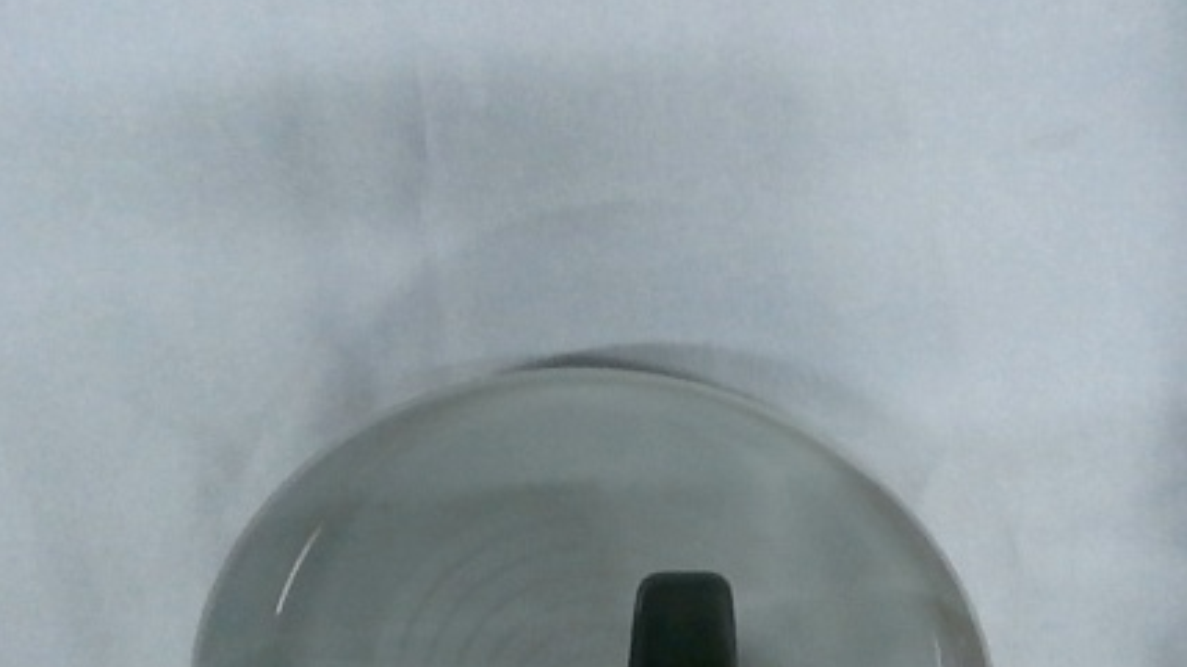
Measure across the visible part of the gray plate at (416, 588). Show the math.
Physical size ≈ 16.8 cm
Edge pixels: (202, 622), (960, 593)
Size in pixels = √((960 - 202)² + (622 - 593)²) = 759 px
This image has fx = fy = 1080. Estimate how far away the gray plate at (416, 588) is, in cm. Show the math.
Distance = focal length × physical size / size in pixels = 1080 × 16.8 / 759 = 23.9 cm
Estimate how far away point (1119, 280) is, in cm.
22.6
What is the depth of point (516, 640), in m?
0.246
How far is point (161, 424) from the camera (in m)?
0.238
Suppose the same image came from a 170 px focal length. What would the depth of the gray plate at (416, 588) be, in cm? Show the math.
Distance = focal length × physical size / size in pixels = 170 × 16.8 / 759 = 3.8 cm
